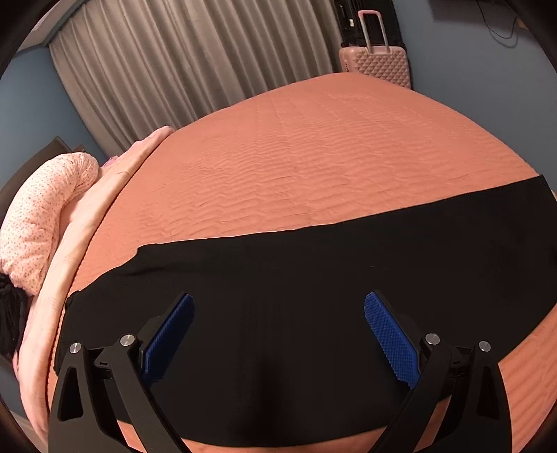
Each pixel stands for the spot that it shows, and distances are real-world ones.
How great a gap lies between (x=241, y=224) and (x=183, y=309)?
0.629 ft

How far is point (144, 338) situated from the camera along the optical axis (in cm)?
6.7

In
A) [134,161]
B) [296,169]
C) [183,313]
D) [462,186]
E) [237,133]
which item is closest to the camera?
[183,313]

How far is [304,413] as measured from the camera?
11.7 cm

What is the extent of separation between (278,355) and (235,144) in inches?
18.93

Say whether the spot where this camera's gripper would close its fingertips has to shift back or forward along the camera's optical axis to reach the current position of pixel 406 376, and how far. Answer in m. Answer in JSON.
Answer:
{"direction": "back", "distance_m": 0.073}

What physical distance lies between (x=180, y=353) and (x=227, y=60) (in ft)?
5.165

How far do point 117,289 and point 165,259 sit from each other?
0.369ft

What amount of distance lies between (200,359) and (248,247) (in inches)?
5.09

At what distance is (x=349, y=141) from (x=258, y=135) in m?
0.237

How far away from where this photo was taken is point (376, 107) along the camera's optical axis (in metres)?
0.440

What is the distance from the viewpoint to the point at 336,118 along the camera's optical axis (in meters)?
0.437

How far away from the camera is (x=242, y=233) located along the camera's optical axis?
0.887ft

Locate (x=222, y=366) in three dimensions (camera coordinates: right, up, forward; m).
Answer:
(-0.050, -0.115, 0.158)

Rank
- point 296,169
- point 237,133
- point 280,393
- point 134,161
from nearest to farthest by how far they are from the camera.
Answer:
point 280,393 < point 296,169 < point 237,133 < point 134,161

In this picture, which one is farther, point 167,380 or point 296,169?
point 296,169

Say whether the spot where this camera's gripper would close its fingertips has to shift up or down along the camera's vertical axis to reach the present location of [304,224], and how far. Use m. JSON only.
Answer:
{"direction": "up", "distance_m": 0.045}

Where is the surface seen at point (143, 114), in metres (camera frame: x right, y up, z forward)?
(-1.080, 0.945, 1.281)

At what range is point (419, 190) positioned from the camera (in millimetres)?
227

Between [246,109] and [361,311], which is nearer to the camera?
[361,311]

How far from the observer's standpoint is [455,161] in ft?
0.790

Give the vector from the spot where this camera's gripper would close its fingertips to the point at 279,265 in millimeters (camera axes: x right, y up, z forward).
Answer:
(0, 3, 82)

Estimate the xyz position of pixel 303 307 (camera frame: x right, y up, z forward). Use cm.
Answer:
(2.0, -6.3, 17.7)

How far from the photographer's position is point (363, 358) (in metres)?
0.133

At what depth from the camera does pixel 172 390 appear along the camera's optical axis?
147mm

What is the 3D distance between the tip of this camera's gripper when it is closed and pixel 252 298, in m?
0.075

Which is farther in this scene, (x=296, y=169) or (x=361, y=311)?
(x=296, y=169)
